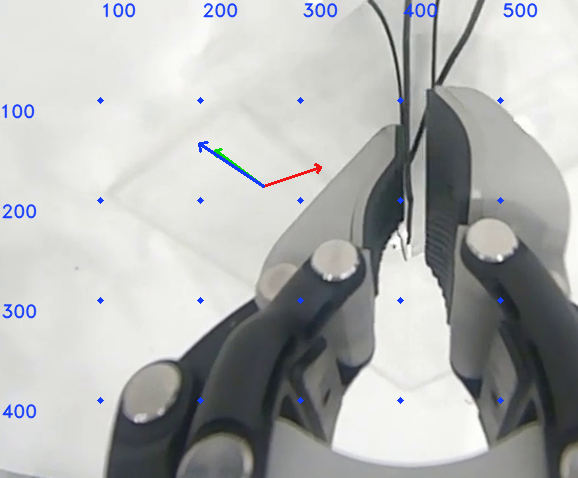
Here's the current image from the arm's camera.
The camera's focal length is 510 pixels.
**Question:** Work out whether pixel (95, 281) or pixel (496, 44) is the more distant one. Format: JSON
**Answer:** {"answer": "pixel (95, 281)"}

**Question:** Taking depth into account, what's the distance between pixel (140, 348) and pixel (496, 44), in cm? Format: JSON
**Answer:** {"answer_cm": 18.2}

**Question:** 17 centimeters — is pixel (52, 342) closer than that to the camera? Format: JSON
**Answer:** {"answer": false}

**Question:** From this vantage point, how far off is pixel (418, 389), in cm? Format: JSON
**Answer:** {"answer_cm": 22.7}

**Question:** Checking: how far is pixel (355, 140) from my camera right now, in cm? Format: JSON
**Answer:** {"answer_cm": 13.6}

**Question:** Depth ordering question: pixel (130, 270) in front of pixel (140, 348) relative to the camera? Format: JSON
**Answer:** {"answer": true}

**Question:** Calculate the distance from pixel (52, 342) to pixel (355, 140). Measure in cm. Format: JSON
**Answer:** {"answer_cm": 15.8}

